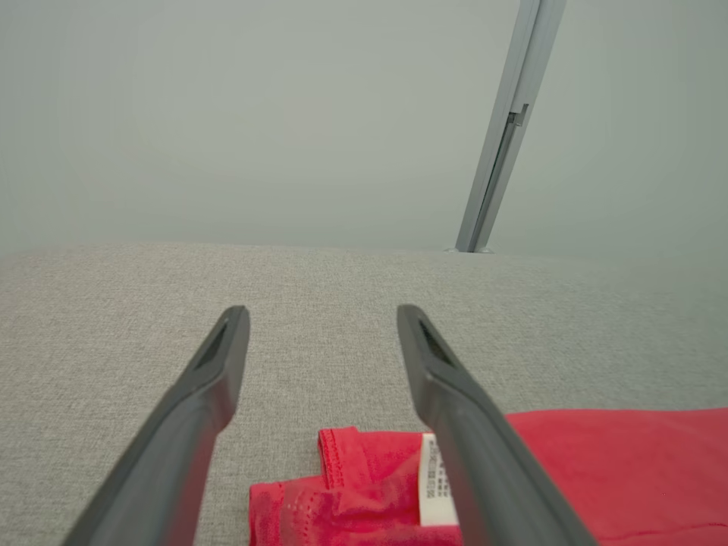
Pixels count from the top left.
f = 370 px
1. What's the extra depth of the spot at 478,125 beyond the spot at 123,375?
~43.6 centimetres
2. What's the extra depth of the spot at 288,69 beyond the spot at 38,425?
~39.0 centimetres
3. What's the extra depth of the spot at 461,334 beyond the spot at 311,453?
~9.4 centimetres
